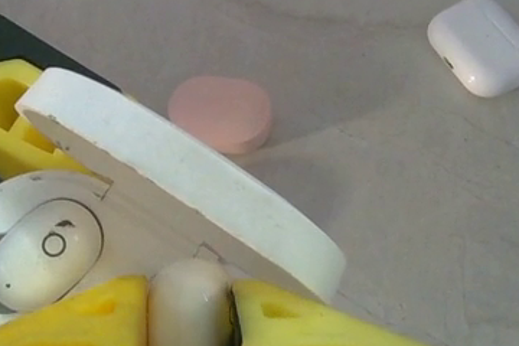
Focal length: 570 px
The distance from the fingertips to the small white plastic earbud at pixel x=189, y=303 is 1.2 cm.
